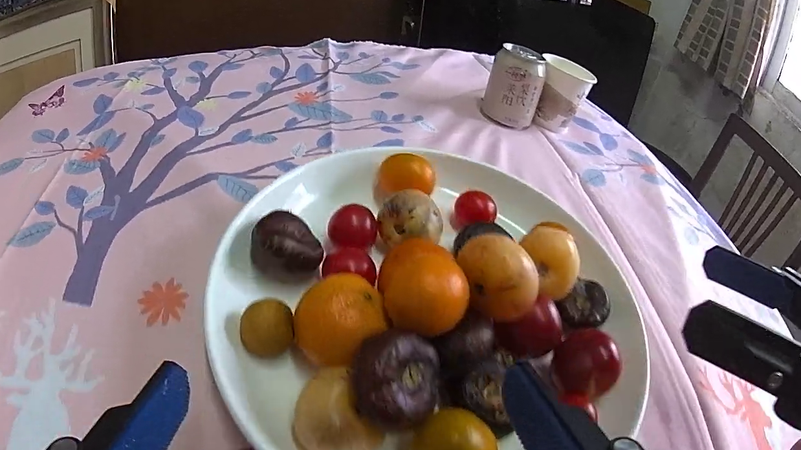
Prompt: From the viewpoint of someone standing in front of the camera but facing toward the lens, on which side, right or left, does the dark purple fruit @ x=284, y=243 sit relative to the drink can @ x=513, y=92?
Response: right

Prompt: Which side of the paper cup @ x=564, y=89, left or right in the camera view, faces away from the small orange @ x=406, y=173?
Response: right

Prompt: If you read the photo like a line of Hebrew text, does the paper cup @ x=564, y=89 come before or after the middle?
Response: before

Prompt: Which side edge of the image is the dark purple fruit @ x=284, y=243 not nearer to than the small orange @ x=406, y=173, right or left?
Response: right

